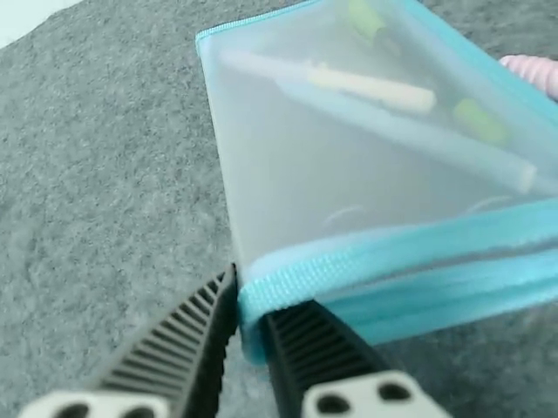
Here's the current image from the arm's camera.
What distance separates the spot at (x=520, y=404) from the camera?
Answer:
13.9 centimeters
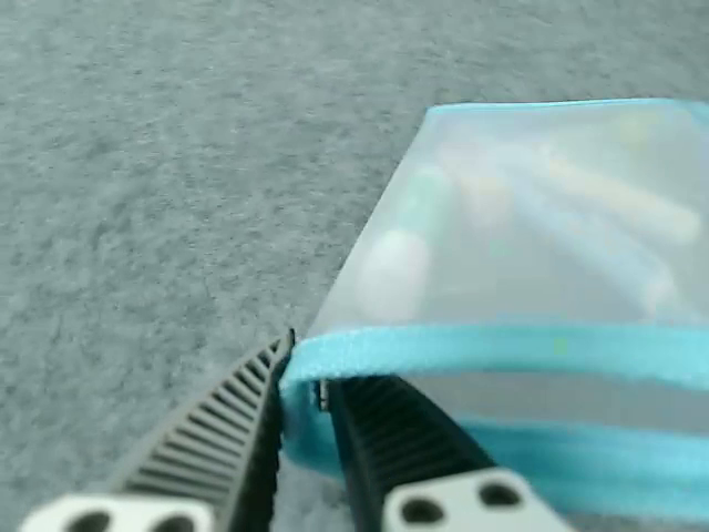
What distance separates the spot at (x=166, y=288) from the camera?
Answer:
20.8 centimeters
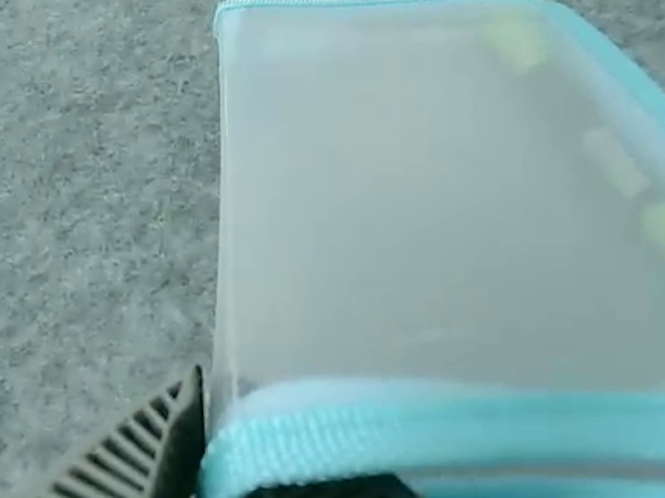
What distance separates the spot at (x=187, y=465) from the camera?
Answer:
10.4 centimeters
